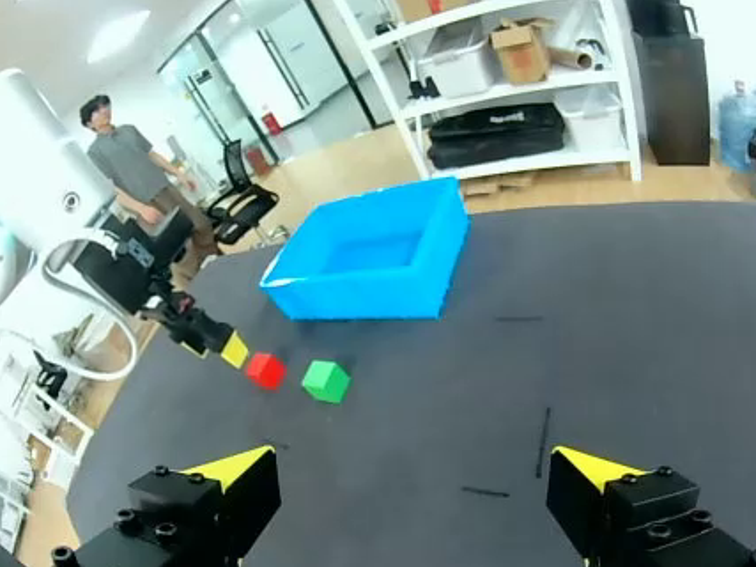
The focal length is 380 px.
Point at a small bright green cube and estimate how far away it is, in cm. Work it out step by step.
Position in the image: (326, 381)
Edge pixels: (307, 371), (346, 391)
Size in the image = sqrt((346 - 307)^2 + (391 - 371)^2) = 44 px
Physical size ≈ 4.4 cm
Depth = focal length * physical size / size in the image = 380 * 4.4 / 44 = 38.0 cm
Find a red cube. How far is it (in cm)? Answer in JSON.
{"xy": [266, 371], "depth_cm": 40.2}
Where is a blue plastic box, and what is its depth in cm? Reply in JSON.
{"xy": [372, 256], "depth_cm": 50.4}
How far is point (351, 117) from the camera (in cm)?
340.7
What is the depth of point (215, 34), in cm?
263.3
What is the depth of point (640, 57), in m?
1.179
